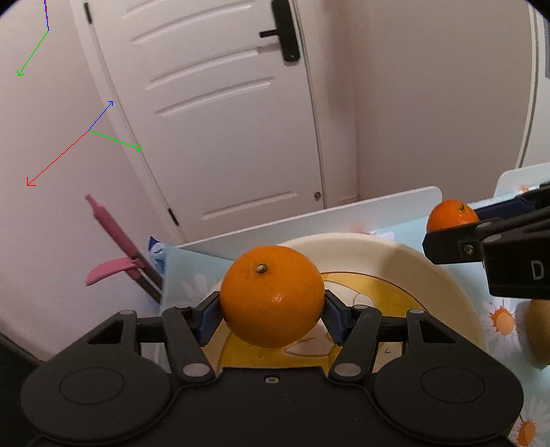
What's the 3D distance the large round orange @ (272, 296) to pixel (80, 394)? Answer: 93 millimetres
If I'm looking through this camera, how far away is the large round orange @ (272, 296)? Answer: 120 millimetres
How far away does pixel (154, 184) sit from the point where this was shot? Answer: 1095 millimetres
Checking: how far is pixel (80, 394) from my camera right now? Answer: 40 millimetres
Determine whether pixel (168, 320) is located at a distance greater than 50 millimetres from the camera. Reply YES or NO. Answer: YES
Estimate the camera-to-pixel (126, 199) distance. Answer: 929 millimetres
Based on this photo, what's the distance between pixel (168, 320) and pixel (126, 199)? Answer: 1028 millimetres
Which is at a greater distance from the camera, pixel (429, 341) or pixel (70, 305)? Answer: pixel (70, 305)
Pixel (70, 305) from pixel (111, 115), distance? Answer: 772 millimetres
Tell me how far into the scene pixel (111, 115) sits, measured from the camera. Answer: 827 millimetres
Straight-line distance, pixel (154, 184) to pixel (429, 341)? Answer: 1219 millimetres
